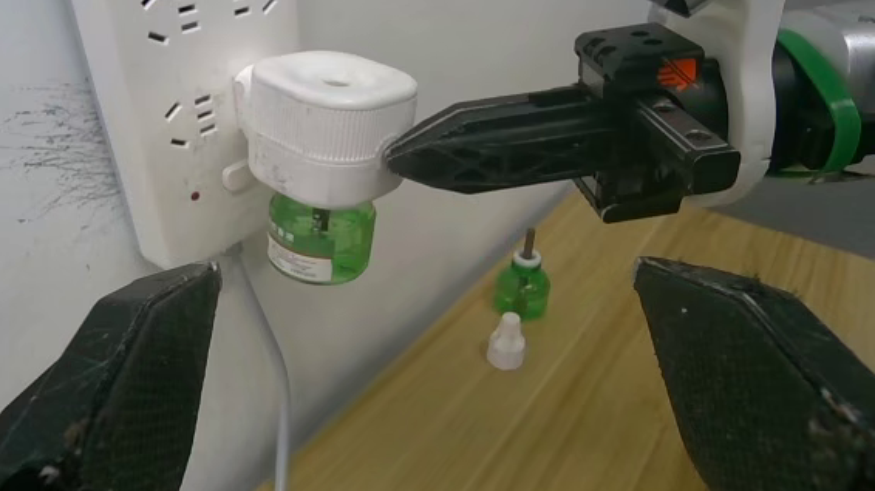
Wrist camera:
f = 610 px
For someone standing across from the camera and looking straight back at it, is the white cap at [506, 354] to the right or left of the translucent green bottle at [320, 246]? left
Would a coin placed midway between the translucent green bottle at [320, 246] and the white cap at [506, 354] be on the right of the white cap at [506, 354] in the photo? no
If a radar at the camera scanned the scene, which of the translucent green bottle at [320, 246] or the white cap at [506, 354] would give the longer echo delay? the white cap
